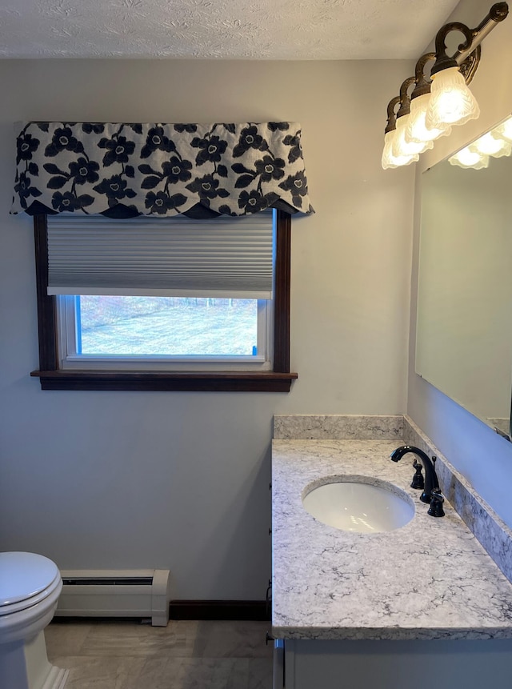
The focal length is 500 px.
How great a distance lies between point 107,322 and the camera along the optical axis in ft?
6.91

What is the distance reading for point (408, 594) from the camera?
1.10 m

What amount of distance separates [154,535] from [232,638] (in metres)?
0.53

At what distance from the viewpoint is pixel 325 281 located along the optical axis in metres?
2.01

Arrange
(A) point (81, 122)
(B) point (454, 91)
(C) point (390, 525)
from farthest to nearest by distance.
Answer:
(A) point (81, 122)
(C) point (390, 525)
(B) point (454, 91)

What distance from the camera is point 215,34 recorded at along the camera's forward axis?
171 centimetres

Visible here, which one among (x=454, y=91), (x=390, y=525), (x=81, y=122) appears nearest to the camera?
(x=454, y=91)

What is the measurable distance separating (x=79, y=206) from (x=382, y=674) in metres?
1.75

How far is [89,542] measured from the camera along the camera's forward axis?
7.11 feet

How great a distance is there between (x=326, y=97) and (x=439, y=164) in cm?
57

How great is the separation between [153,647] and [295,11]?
2362mm

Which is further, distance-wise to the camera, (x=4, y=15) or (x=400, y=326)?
(x=400, y=326)

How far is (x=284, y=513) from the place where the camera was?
1432 millimetres

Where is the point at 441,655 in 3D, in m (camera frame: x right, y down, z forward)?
(0.38, 0.64, 1.03)

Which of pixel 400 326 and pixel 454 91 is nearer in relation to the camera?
pixel 454 91

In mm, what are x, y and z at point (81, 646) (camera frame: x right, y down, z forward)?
(-708, 1224, 2018)

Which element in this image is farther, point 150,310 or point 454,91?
point 150,310

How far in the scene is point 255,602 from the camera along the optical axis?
7.13 ft

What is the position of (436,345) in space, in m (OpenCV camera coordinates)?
(0.61, 0.00, 1.67)

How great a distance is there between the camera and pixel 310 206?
195 cm

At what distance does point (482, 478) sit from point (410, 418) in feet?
2.22

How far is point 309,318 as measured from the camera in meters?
2.03

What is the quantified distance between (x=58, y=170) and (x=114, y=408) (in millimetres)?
958
